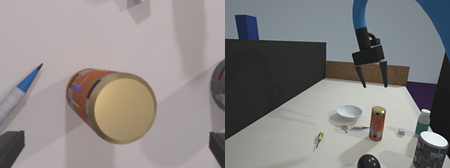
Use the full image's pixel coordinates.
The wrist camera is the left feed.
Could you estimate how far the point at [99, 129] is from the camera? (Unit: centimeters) 24.0 cm
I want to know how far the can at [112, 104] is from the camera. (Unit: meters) 0.240 m
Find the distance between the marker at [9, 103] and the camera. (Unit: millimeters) 337 mm
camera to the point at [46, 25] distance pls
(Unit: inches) 14.0 in
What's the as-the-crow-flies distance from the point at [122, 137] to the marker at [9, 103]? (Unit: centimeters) 14.5 cm
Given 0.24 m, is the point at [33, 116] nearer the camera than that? nope
